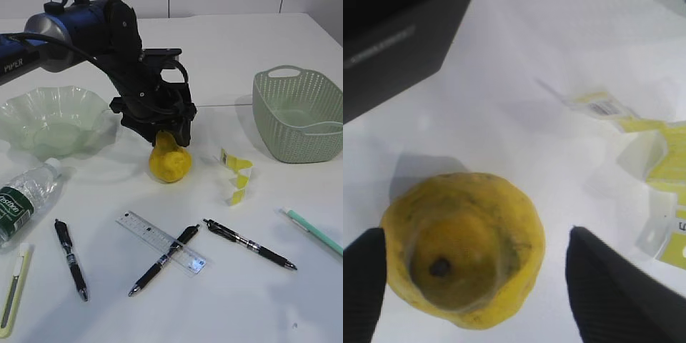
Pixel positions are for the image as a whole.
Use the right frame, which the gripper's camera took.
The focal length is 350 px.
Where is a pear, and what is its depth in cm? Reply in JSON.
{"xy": [466, 250], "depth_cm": 10.8}
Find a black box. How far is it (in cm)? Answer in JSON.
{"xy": [349, 58], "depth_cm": 9.7}
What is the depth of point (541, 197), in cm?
20.2
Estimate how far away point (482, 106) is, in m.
0.196
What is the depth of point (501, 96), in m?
0.198
